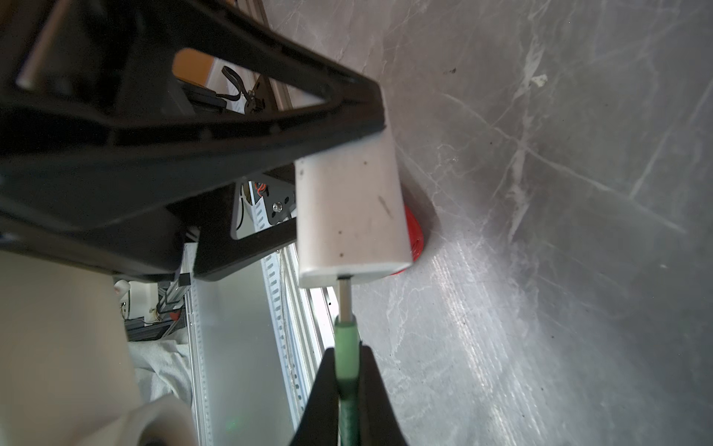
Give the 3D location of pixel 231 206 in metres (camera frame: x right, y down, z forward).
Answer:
(-0.056, -0.005, 0.119)

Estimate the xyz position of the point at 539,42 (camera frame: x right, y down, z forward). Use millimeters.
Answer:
(107, -92, 140)

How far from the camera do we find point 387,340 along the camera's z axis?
208 millimetres

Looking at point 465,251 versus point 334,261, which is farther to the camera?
point 465,251

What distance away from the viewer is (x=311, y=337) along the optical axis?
0.281m

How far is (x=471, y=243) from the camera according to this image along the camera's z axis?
16.3 cm

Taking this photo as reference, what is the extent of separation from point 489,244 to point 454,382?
9.1 centimetres

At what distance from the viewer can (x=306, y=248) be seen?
0.066 metres

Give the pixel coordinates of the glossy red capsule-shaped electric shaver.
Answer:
[416,235]

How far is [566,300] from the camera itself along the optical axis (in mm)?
130

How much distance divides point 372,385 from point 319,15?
330 millimetres

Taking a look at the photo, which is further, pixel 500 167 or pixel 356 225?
pixel 500 167

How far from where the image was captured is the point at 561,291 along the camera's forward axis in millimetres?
132

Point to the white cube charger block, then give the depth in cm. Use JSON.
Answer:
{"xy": [347, 216], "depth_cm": 6.7}

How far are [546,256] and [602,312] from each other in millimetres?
31

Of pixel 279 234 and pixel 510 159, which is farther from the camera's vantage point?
pixel 510 159

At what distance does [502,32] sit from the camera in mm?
153

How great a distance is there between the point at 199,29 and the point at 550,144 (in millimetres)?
165

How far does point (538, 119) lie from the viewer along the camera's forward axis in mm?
140
